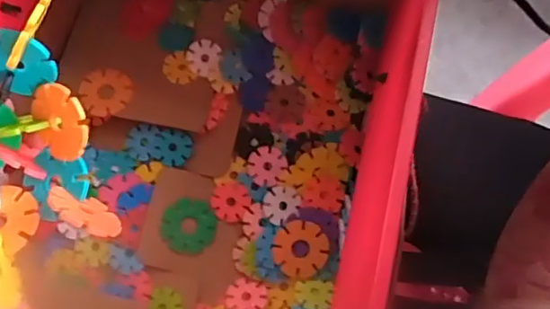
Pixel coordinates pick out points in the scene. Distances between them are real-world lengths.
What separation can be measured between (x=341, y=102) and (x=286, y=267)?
0.14 m

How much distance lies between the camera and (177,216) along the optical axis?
44.1 centimetres

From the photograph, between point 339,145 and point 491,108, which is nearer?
point 339,145

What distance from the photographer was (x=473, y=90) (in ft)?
3.20

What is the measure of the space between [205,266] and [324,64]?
0.609 ft

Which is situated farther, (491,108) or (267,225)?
(491,108)

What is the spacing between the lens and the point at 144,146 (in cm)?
45.7

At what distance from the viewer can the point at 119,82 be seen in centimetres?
46.0

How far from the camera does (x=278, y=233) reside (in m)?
0.43

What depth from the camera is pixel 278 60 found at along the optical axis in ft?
1.50

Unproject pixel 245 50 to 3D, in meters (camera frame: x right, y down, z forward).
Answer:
(-0.024, -0.086, 0.462)

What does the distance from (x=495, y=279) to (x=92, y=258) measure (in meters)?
0.29

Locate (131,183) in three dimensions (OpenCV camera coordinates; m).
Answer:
(-0.115, 0.023, 0.447)

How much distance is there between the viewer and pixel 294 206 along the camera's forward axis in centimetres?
43.9

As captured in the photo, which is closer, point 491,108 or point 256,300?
point 256,300

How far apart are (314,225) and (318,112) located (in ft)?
0.30

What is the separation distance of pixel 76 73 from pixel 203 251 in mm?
179

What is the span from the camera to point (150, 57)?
0.47 m

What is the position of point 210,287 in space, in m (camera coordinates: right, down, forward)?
(-0.050, 0.104, 0.435)

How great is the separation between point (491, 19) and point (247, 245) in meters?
0.72

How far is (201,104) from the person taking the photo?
46.1 cm
